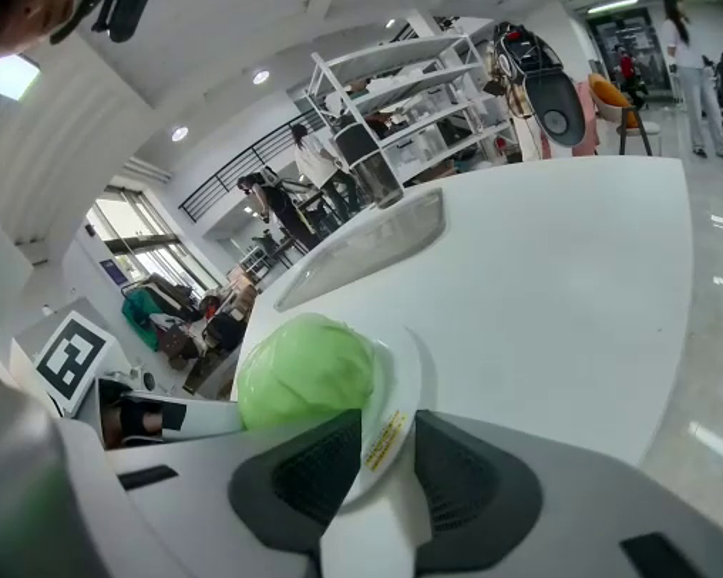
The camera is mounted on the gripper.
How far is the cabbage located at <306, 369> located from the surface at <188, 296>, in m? 3.800
